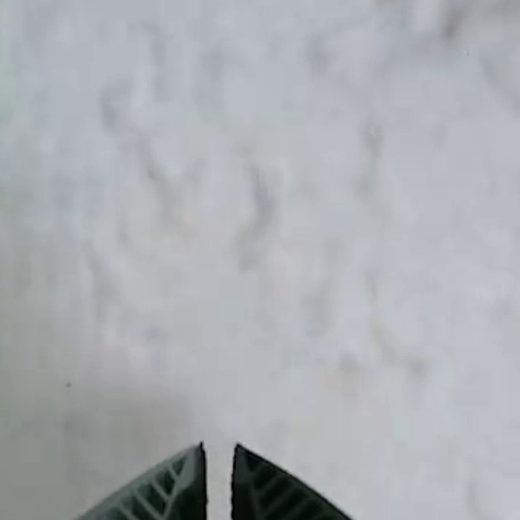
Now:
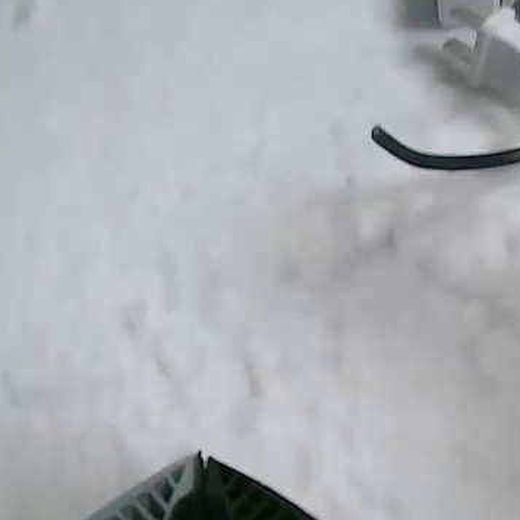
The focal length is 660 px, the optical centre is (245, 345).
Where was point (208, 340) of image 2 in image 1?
[208, 144]
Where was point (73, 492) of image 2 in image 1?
[40, 318]
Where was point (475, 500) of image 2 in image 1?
[513, 362]
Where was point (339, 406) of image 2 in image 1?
[365, 241]
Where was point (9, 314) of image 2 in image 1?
out of view
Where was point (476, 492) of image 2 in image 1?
[516, 354]
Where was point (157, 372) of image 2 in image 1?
[142, 180]
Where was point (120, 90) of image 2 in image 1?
out of view
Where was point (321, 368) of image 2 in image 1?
[347, 192]
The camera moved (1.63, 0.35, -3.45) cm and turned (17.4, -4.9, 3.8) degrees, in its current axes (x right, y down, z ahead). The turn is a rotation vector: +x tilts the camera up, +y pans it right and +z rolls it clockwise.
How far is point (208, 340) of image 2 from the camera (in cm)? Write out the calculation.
Same point in image 1: (208, 144)
Lens distortion: small
With the camera's turn undone = (208, 144) rotated by (-17.4, 4.9, -3.8) degrees = (259, 351)
Shift in x = 259 - 208 = 51 px
Pixels from centre = 259 - 245 = 14 px
Depth = (focal length × move right - pixels from centre × move ahead) / shift = (660 × 1.63 - 14 × (-3.45)) / 51 = (1075.8 - (-48.3)) / 51 = 1124.1 / 51 = 22.0 cm
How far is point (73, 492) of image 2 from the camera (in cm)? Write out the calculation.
Same point in image 1: (40, 318)
Lens distortion: small
With the camera's turn undone = (40, 318) rotated by (-17.4, 4.9, -3.8) degrees = (100, 533)
Shift in y = 533 - 492 = 41 px
Pixels from centre = 533 - 345 = 188 px
Depth = (focal length × move down - pixels from centre × move ahead) / shift = (660 × 0.35 - 188 × (-3.45)) / 41 = (231 - (-648.6)) / 41 = 879.6 / 41 = 21.5 cm
